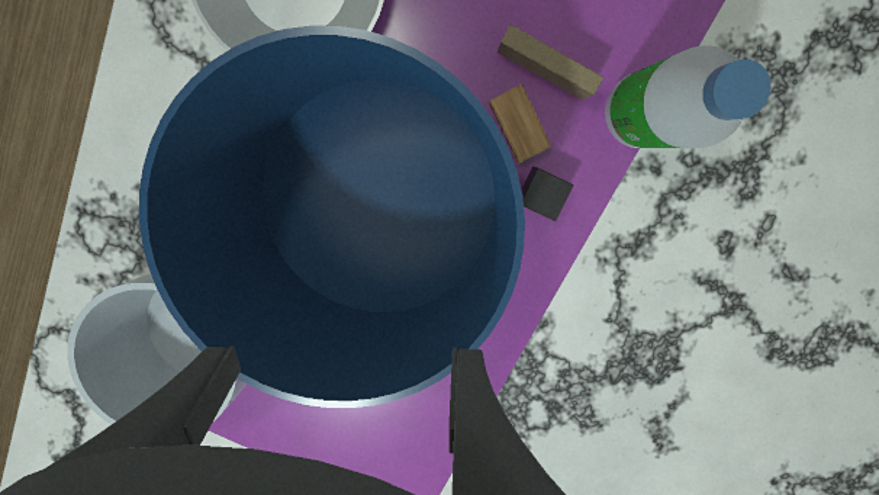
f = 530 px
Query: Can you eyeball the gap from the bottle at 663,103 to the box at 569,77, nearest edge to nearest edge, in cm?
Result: 2 centimetres
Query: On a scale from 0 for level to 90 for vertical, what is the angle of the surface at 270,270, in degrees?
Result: 89 degrees
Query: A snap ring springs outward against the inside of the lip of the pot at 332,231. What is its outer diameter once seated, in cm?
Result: 20 centimetres
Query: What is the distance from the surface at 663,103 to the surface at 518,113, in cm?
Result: 12 centimetres
